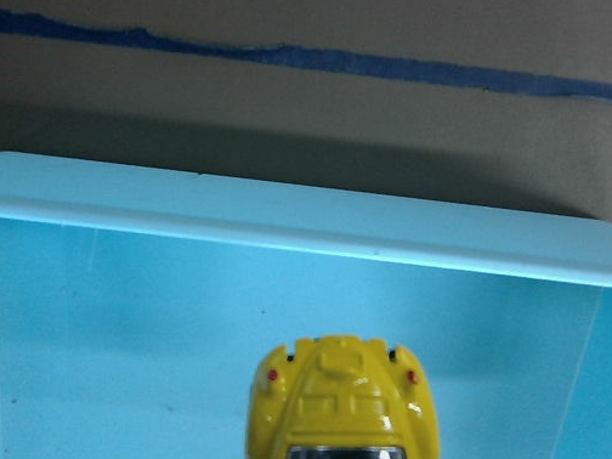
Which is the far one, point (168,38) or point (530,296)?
Point (530,296) is further.

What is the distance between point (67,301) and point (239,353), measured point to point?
Close to 92 millimeters.

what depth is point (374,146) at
262 millimeters, roughly.

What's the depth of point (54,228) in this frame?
Roughly 272 millimeters.

